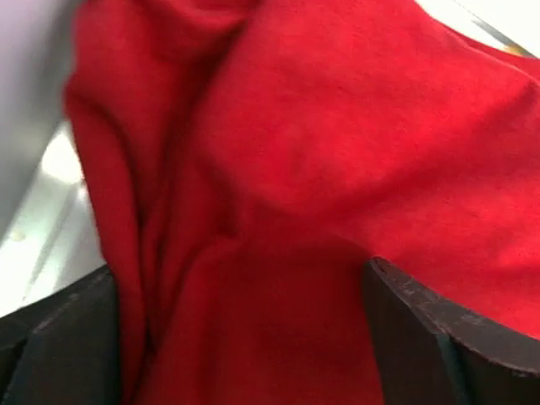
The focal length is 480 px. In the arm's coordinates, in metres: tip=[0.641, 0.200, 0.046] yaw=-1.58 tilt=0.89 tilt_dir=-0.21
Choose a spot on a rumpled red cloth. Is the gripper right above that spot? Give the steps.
Rumpled red cloth: pixel (366, 151)
Where the gripper would land: (252, 259)
Error right in the image: about 0.030 m
Error up in the image: about 0.032 m
Image right, in the arm's axes = (cos(yaw), sin(yaw)) = (cos(-1.58), sin(-1.58)) = (-0.009, -1.000)
Image up, in the arm's axes = (-sin(yaw), cos(yaw)) = (1.000, -0.009)
Move = error right * image right + error up * image up = 0.030 * (-0.009, -1.000) + 0.032 * (1.000, -0.009) = (0.032, -0.030) m
New position = tip + move = (0.641, 0.200) + (0.032, -0.030) = (0.673, 0.170) m
Distance to move = sqrt(0.032^2 + (-0.030)^2) = 0.044 m
Lined up (within 0.02 m)? 0.044 >= 0.02, so no
